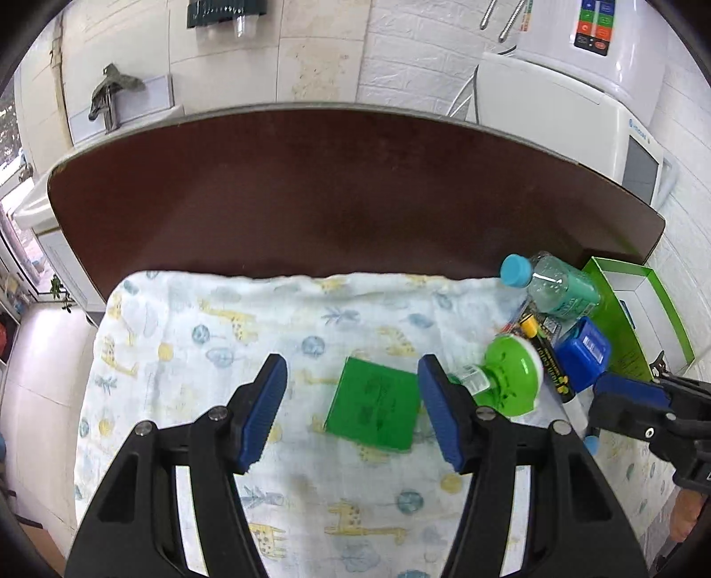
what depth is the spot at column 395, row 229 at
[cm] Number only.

20.4

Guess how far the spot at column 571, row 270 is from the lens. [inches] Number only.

8.5

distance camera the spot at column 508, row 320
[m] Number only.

0.252

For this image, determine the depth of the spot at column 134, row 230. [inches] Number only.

6.6

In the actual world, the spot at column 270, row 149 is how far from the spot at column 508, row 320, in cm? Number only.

26.4

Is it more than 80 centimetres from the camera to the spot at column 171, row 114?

No

